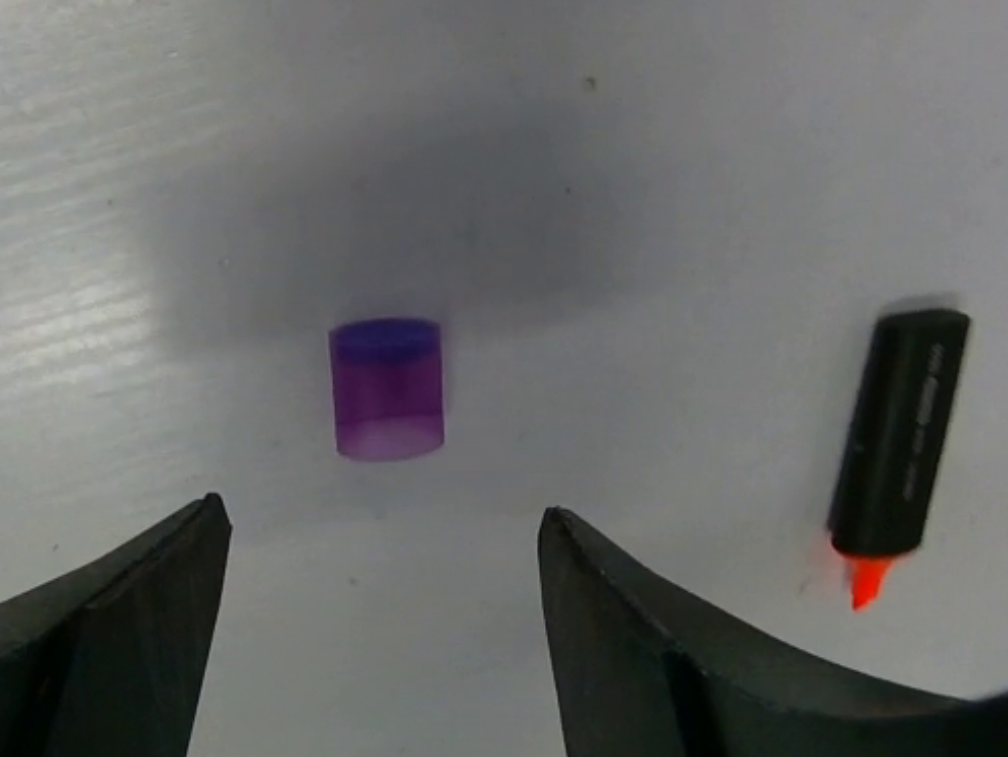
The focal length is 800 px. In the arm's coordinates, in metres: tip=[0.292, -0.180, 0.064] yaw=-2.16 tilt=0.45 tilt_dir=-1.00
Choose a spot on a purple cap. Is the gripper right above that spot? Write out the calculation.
Purple cap: at (386, 362)
Where the gripper would land: (355, 423)
Error right in the picture ≈ 0.007 m
Error up in the picture ≈ 0.015 m
Picture right, in the arm's axes = (cos(yaw), sin(yaw)) = (cos(-2.16), sin(-2.16)) = (-0.556, -0.831)
Picture up, in the arm's axes = (-sin(yaw), cos(yaw)) = (0.831, -0.556)
Move = error right * picture right + error up * picture up = 0.007 * (-0.556, -0.831) + 0.015 * (0.831, -0.556) = (0.009, -0.014) m
Goal = tip + move = (0.292, -0.180) + (0.009, -0.014) = (0.301, -0.194) m
Distance to move = sqrt(0.009^2 + (-0.014)^2) = 0.017 m
Lined up (within 0.02 m)? 0.017 < 0.02, so yes
